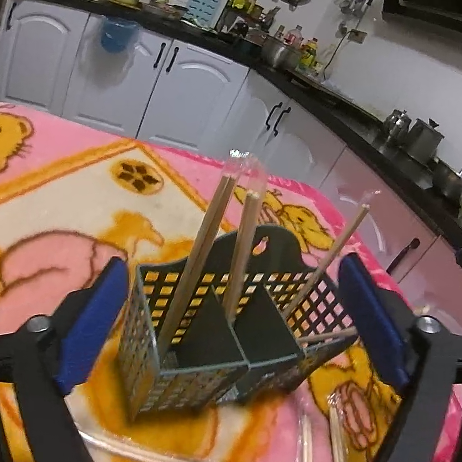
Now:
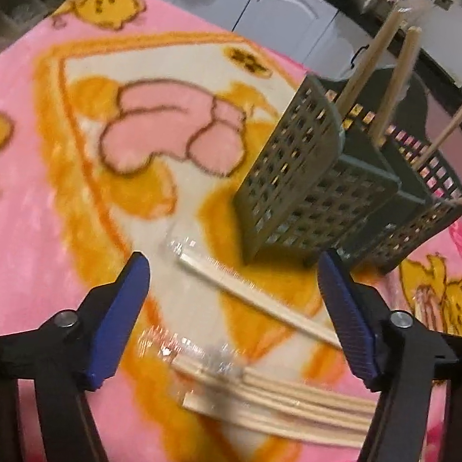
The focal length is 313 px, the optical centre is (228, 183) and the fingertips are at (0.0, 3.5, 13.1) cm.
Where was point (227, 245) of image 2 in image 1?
[112, 410]
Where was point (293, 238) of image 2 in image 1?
[165, 405]
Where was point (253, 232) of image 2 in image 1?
[130, 401]
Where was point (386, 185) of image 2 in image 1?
[235, 368]
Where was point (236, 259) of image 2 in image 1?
[121, 422]
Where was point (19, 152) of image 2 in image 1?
out of view
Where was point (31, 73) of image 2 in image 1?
out of view
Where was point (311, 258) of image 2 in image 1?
[198, 407]
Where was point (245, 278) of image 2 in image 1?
[131, 439]
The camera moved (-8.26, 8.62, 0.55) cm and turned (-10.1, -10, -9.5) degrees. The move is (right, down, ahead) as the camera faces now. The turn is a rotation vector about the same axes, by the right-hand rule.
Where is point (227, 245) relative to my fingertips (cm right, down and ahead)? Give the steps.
In image 1: (112, 410)
Lens distortion: too large to triangulate
Depth by eye ≈ 22.6 cm
Right of the camera = (x − centre x) × depth / focal length = (227 − 228) × 22.6 / 313 = -0.1 cm
Down from the camera = (y − centre y) × depth / focal length = (245 − 183) × 22.6 / 313 = 4.5 cm
Offset = (right, down, depth) − fingertips = (-0.1, 4.5, 22.6) − (0.0, 3.5, 13.1) = (-0.1, 1.0, 9.5) cm
Between the fingers? no
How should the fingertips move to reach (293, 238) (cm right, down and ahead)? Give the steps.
In image 1: (165, 405)
Lens distortion: too large to triangulate
Depth by eye ≈ 21.8 cm
Right of the camera = (x − centre x) × depth / focal length = (293 − 228) × 21.8 / 313 = 4.5 cm
Down from the camera = (y − centre y) × depth / focal length = (238 − 183) × 21.8 / 313 = 3.8 cm
Offset = (right, down, depth) − fingertips = (4.5, 3.8, 21.8) − (0.0, 3.5, 13.1) = (4.5, 0.3, 8.7) cm
Between the fingers? no
